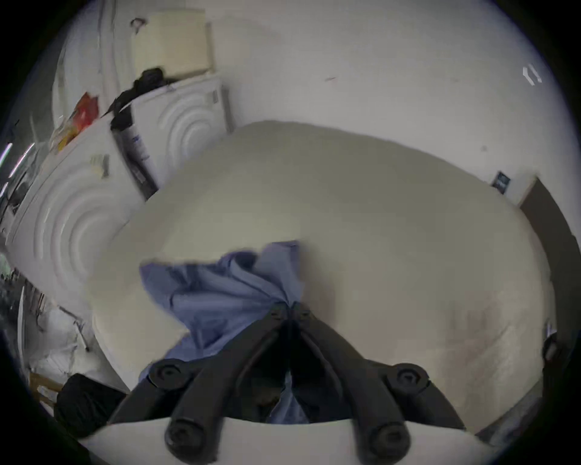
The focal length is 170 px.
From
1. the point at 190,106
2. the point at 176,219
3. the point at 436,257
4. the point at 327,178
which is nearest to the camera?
the point at 436,257

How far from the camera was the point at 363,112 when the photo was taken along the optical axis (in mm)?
693

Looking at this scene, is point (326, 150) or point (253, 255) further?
point (326, 150)

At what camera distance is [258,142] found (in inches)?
25.38

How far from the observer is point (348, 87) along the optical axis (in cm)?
62.1

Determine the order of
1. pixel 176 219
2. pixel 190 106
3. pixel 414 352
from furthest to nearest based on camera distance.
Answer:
1. pixel 190 106
2. pixel 176 219
3. pixel 414 352

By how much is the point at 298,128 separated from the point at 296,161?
0.393 meters

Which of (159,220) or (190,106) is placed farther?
(190,106)

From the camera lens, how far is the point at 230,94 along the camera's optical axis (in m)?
0.802

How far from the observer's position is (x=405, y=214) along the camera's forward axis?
356 mm

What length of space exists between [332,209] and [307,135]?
19.67 inches

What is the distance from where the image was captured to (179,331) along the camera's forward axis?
20.8cm

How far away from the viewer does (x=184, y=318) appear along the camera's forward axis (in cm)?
21.2

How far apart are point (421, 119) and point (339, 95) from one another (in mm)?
452

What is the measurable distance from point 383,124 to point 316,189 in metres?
0.685

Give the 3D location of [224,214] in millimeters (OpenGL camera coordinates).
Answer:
(-152, 44, -373)

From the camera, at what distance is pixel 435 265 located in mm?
266

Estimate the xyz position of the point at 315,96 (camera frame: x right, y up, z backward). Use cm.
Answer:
(12.8, 72.0, -71.0)

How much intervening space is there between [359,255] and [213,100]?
3.284 feet

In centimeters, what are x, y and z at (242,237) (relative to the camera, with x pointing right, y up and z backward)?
(-9.6, -0.8, -33.0)

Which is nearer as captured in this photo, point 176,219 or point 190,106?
point 176,219

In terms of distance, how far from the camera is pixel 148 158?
47.1cm

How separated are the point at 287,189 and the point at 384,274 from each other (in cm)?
29.4
